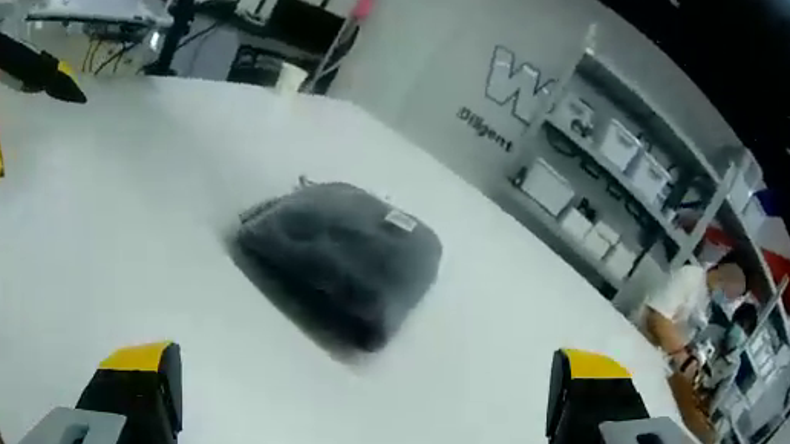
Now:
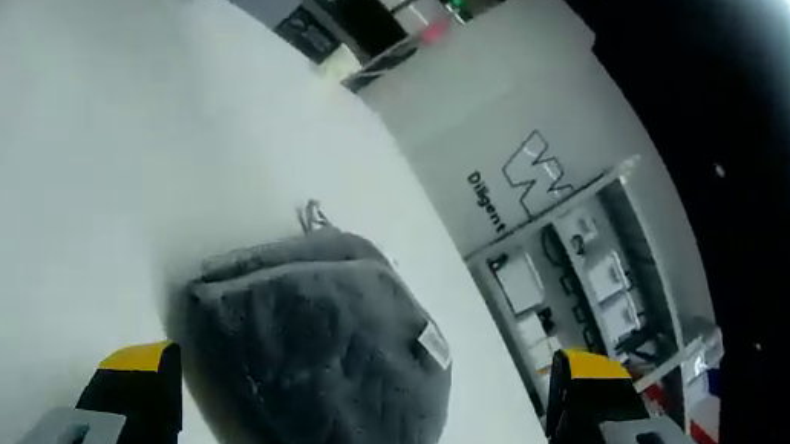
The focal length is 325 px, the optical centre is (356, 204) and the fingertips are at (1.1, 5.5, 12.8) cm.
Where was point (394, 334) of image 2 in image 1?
[365, 219]
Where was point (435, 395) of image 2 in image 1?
[413, 247]
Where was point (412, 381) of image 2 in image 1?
[386, 242]
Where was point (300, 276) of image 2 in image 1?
[291, 203]
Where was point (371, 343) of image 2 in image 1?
[347, 225]
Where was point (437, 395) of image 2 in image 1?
[412, 250]
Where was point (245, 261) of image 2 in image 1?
[260, 207]
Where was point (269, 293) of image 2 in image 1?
[275, 216]
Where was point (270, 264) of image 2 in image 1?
[273, 203]
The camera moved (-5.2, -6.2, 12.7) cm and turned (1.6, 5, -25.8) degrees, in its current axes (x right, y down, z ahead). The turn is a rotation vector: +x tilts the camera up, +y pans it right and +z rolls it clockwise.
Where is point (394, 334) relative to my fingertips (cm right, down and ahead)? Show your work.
In image 1: (365, 219)
Lens distortion: too large to triangulate
Estimated depth ≈ 19.4 cm
Right of the camera ≈ 2.4 cm
Down from the camera ≈ 8.3 cm
Offset = (right, down, depth) − fingertips = (2.4, 8.3, 19.4) − (1.1, 5.5, 12.8) = (1.3, 2.8, 6.6) cm
Between the fingers? no
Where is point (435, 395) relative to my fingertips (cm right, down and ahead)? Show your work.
In image 1: (413, 247)
Lens distortion: too large to triangulate
Estimated depth ≈ 18.2 cm
Right of the camera ≈ 5.2 cm
Down from the camera ≈ 12.6 cm
Offset = (right, down, depth) − fingertips = (5.2, 12.6, 18.2) − (1.1, 5.5, 12.8) = (4.1, 7.1, 5.4) cm
Between the fingers? no
